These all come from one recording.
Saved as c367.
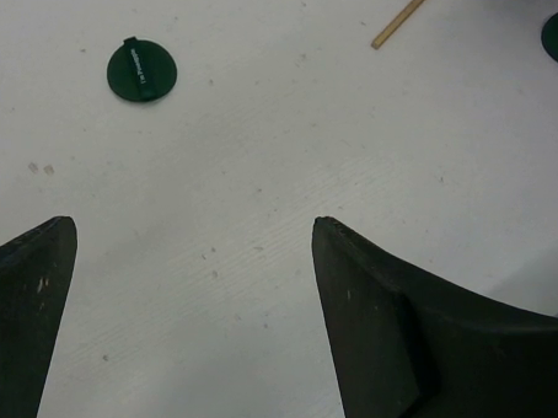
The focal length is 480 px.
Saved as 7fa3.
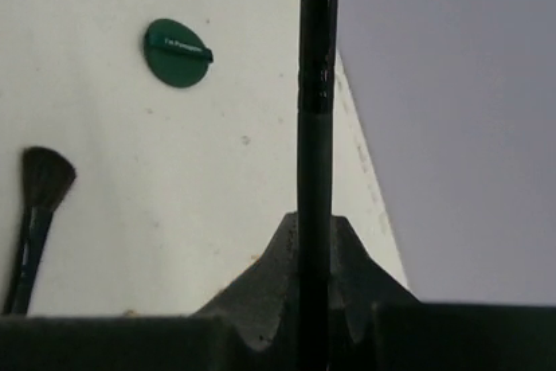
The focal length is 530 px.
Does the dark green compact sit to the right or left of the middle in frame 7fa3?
left
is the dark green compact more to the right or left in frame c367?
left
